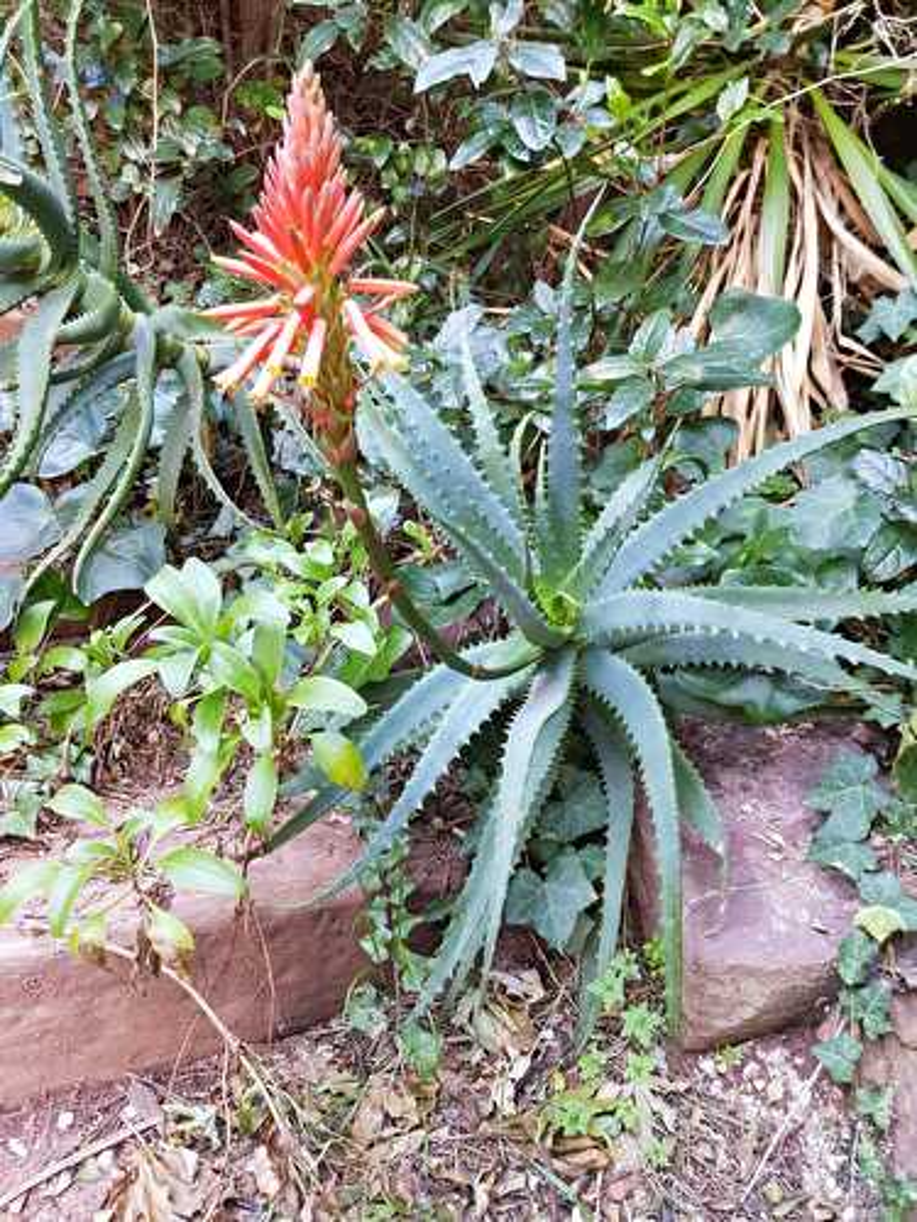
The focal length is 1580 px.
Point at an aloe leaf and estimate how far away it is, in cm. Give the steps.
Pixel: (661, 797)
Endpoints: (622, 661), (676, 1027)
Apparent size = sqrt((676 - 622)^2 + (1027 - 661)^2) = 370 px
Physical size ≈ 33.4 cm
Depth = focal length * physical size / apparent size = 1580 * 33.4 / 370 = 142.6 cm
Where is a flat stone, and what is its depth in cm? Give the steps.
Pixel: (756, 888)
Endpoints: (742, 1039), (764, 729)
Apparent size = sqrt((764 - 742)^2 + (1039 - 729)^2) = 311 px
Physical size ≈ 30.2 cm
Depth = focal length * physical size / apparent size = 1580 * 30.2 / 311 = 153.4 cm
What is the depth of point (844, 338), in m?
2.01
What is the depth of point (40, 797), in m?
1.63
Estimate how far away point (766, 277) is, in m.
1.98
